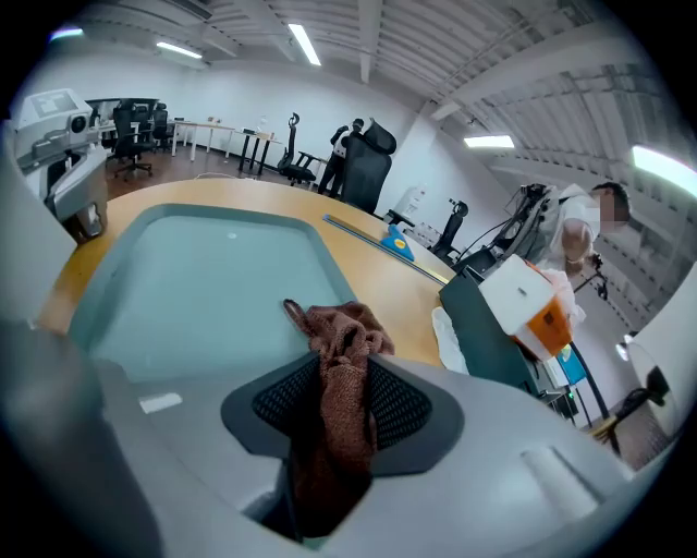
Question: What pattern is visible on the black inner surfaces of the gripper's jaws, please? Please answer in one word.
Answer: Mesh

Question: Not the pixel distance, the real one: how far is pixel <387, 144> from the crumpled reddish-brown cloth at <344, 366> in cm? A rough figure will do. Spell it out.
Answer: one hundred thirty-seven centimetres

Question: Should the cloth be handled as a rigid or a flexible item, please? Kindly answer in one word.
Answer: Flexible

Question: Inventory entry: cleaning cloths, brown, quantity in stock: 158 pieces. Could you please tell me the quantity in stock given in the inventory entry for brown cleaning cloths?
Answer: 158 pieces

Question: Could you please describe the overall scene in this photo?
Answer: A gripper holds a brown cloth over a wooden table in a large, bright room, with a shallow greenish tray lying on the table. Office chairs, desks and other robotic-looking equipment stand around the room. One person is standing in the background and another is on the right, near an orange and white item.

